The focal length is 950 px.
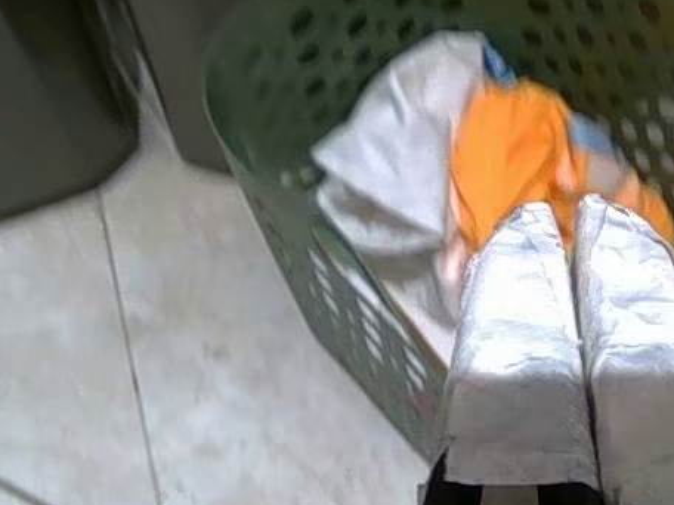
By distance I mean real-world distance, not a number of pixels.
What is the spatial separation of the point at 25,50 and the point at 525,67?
33.7 cm

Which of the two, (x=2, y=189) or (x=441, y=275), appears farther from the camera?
(x=2, y=189)

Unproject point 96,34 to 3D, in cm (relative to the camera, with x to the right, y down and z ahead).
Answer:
(-16.7, -15.5, 71.5)

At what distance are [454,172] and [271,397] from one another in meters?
0.247

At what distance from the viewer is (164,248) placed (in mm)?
802

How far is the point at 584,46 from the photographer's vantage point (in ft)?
2.074

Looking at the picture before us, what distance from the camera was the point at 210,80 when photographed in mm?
519

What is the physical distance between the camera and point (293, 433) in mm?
725

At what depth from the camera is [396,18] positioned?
615mm

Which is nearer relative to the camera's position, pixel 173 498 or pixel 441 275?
pixel 441 275

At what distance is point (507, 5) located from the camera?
2.092 feet

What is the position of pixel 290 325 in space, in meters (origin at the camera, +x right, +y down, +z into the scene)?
(-0.033, 0.058, 0.765)

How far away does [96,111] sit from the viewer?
754 mm

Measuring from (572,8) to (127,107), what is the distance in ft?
1.209

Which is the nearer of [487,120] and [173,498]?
[487,120]

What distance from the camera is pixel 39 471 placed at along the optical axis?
0.723 meters

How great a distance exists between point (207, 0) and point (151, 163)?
230 mm

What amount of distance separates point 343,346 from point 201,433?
5.96 inches

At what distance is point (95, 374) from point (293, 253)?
0.275 meters

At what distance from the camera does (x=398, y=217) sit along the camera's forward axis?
590 mm

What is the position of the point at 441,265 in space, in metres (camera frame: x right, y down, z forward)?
(0.068, 0.008, 0.605)
